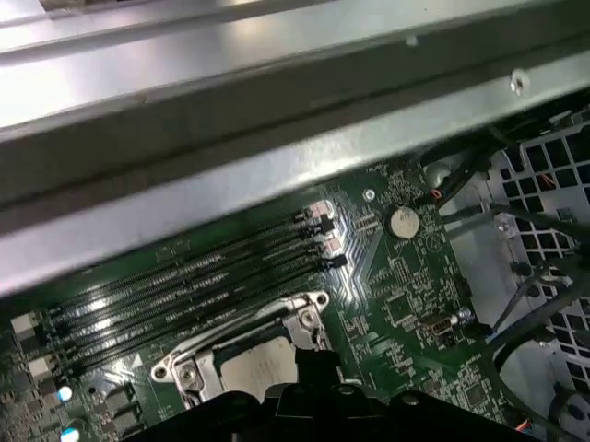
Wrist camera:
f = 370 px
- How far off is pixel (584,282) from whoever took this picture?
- About 7.1 in
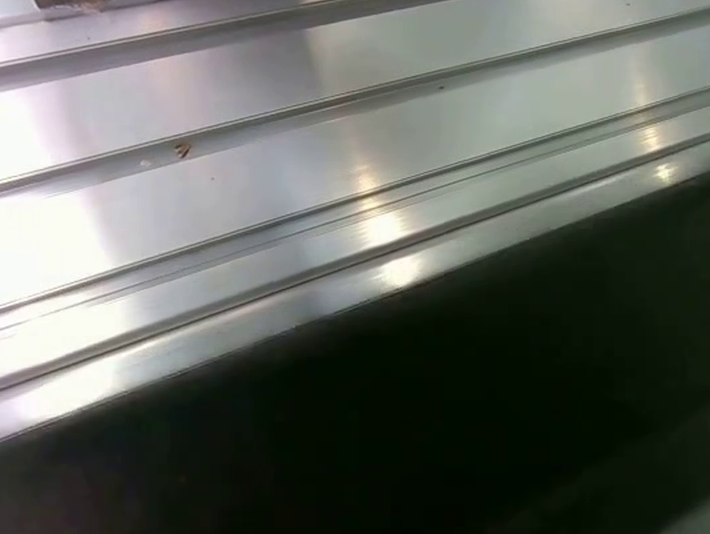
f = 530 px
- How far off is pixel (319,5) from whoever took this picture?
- About 8.7 in
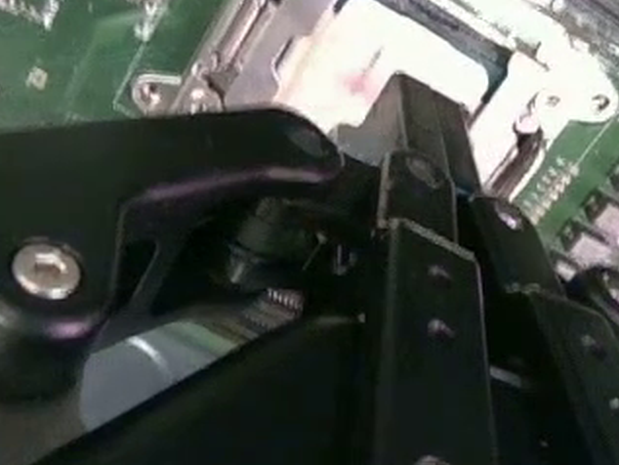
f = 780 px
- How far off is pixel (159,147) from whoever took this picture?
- About 3.9 in
